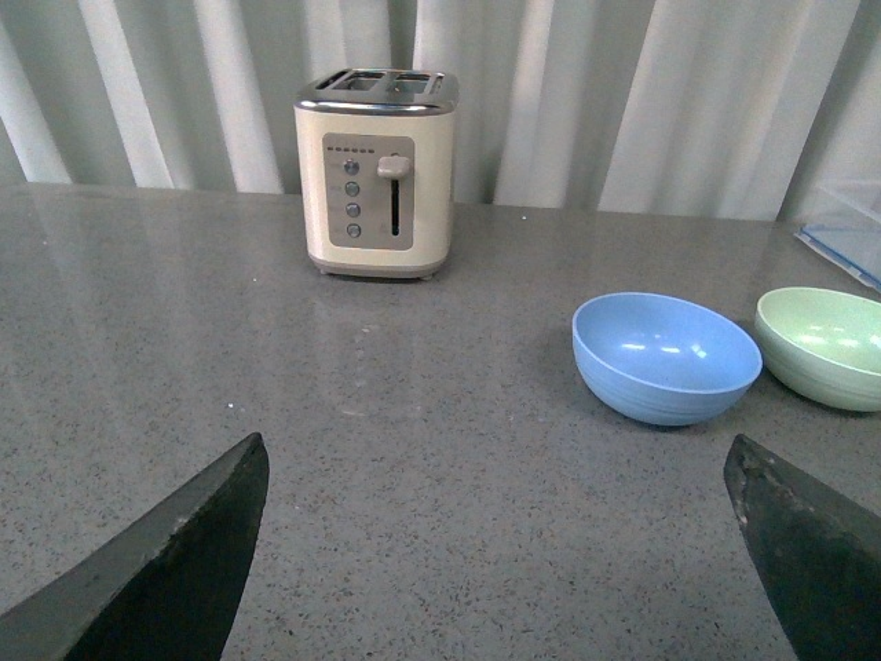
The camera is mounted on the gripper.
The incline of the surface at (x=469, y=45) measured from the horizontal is 88 deg.
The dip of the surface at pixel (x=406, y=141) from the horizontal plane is 89 deg.
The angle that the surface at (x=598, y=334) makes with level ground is 63 deg.
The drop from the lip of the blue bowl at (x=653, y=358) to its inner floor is 1.8in.
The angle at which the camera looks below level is 31 deg.
